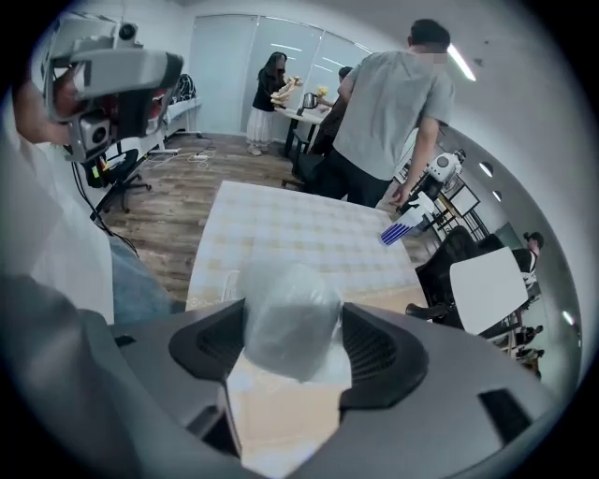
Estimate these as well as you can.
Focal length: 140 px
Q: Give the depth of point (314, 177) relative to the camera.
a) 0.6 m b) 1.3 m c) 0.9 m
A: b
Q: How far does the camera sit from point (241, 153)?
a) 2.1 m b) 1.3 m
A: a
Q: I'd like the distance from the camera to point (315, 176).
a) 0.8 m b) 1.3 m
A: b
